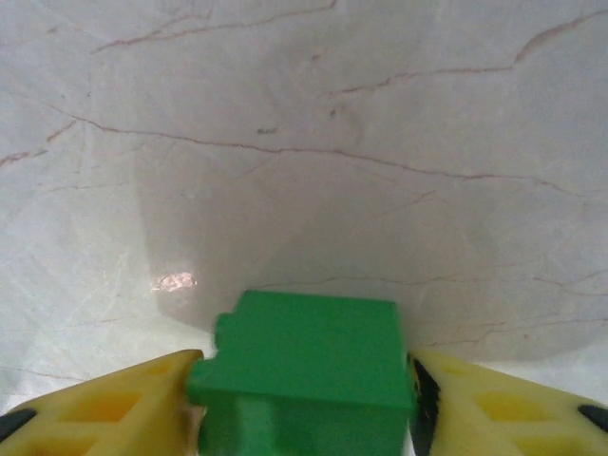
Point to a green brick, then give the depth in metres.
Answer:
[305, 366], 0.072 metres

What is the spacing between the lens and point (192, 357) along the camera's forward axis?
89mm

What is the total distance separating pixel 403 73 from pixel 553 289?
2.34 inches

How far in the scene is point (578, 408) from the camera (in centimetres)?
6.2

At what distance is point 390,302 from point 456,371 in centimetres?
2.1

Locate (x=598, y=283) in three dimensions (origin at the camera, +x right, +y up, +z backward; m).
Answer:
(0.067, -0.012, -0.083)

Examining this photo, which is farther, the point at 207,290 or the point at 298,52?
the point at 207,290

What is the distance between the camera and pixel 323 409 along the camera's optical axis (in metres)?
0.07

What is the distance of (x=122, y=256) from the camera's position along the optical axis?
0.10 m

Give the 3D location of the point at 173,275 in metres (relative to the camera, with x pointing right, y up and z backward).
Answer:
(-0.032, -0.012, -0.096)

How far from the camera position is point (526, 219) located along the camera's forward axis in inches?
3.10

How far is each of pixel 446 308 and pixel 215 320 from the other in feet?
0.19

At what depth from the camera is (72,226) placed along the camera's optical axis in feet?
0.31

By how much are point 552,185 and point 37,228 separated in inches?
4.75

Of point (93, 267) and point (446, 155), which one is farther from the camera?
point (93, 267)

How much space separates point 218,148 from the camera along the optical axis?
81mm

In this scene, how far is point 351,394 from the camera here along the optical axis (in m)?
0.07
